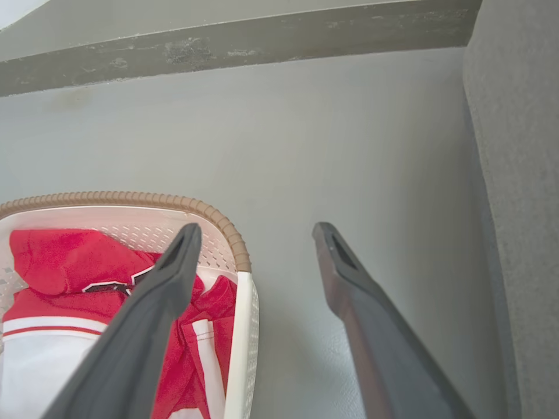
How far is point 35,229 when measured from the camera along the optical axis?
0.820 feet

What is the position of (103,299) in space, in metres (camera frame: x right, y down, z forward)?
(-0.165, 0.085, 0.251)

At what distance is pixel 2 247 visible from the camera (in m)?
0.245

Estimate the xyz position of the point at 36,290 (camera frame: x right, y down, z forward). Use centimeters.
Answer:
(-23.0, 7.8, 24.3)

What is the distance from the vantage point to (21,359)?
0.717ft

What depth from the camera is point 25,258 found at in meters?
0.246

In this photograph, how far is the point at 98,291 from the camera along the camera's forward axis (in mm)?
255

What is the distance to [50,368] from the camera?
0.222 metres

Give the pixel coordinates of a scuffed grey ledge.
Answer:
[223, 53]

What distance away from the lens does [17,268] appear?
0.811 ft

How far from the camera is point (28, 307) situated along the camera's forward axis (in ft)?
0.758

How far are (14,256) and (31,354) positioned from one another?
0.313ft
